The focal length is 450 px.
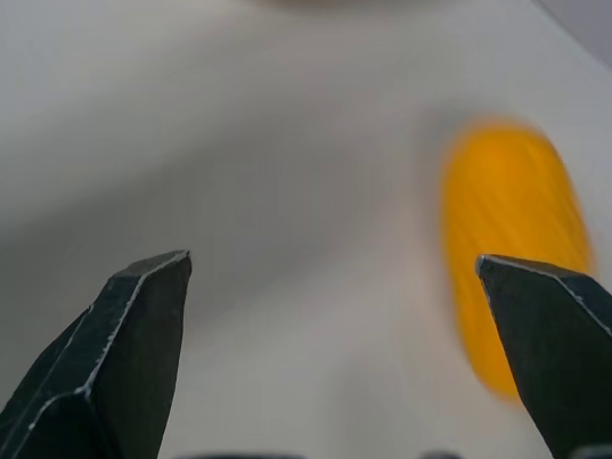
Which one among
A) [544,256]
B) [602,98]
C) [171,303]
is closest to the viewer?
[171,303]

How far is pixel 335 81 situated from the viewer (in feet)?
0.775

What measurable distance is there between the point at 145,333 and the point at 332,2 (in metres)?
0.236

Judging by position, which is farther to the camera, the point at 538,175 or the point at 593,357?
the point at 538,175

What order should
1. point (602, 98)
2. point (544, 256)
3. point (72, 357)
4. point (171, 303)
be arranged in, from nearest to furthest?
point (72, 357), point (171, 303), point (544, 256), point (602, 98)

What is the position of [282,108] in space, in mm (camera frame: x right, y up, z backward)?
(-12, 61, -228)

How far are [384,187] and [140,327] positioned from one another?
0.163m

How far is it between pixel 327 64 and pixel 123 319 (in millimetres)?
205

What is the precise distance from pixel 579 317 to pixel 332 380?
0.415 ft

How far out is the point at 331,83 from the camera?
23.5 centimetres

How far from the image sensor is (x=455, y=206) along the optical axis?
0.180 metres

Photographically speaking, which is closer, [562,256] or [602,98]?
[562,256]

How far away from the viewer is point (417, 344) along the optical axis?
0.633 ft

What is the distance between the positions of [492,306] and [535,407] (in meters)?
0.021

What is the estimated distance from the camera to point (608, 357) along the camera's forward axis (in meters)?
0.065

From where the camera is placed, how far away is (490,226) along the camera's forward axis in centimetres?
16.9

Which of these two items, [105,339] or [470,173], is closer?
[105,339]

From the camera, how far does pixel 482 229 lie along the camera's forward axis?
17.0cm

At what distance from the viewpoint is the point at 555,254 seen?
0.163 m

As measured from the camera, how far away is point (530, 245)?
0.163 metres

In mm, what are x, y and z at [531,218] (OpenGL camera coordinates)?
(84, 4, -166)

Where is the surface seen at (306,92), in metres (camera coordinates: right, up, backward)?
(0.000, 0.071, -0.232)
